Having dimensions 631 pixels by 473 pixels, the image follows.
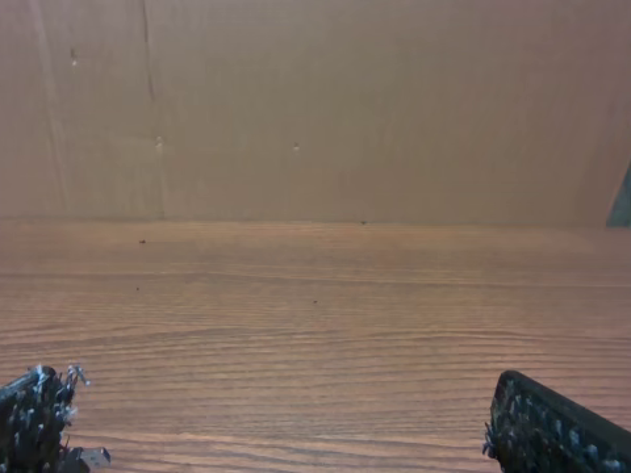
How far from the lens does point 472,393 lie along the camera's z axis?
343 millimetres

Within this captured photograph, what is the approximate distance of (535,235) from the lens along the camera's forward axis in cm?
61.4

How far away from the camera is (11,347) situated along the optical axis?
36.0cm

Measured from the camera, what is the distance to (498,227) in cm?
63.8

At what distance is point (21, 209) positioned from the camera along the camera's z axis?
0.607 m

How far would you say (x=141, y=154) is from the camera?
22.98 inches

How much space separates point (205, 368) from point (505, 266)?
0.375 meters

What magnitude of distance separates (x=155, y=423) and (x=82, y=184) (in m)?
0.427

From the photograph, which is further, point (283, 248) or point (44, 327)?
point (283, 248)

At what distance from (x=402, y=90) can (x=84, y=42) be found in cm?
41.5

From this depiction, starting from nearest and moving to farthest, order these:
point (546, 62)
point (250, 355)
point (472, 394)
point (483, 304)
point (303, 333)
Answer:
point (472, 394) → point (250, 355) → point (303, 333) → point (483, 304) → point (546, 62)

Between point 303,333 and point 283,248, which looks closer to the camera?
point 303,333

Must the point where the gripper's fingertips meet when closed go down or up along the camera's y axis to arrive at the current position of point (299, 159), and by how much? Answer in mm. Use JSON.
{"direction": "up", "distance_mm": 142}

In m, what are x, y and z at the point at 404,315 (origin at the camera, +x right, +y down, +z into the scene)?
(0.088, 0.079, 0.433)

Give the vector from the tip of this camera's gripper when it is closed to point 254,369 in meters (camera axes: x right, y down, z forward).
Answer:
(-0.045, 0.077, 0.259)

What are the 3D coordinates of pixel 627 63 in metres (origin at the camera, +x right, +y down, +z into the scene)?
(0.398, -0.222, 0.568)

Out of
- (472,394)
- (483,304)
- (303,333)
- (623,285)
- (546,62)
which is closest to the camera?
(472,394)

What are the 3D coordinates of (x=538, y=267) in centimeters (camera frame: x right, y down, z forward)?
(26.9, 3.7, 53.4)

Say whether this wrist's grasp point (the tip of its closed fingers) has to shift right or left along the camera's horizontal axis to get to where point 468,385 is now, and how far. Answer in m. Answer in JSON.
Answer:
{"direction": "right", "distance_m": 0.129}

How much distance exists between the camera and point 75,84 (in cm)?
54.1

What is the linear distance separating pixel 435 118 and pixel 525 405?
21.62 inches

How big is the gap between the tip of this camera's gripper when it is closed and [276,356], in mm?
286

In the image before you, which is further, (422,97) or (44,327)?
(422,97)

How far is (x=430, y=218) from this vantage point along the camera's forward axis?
25.36 inches

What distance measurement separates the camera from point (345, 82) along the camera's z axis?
56.0 centimetres

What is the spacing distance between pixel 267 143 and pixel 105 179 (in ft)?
0.788

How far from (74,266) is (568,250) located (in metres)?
0.625
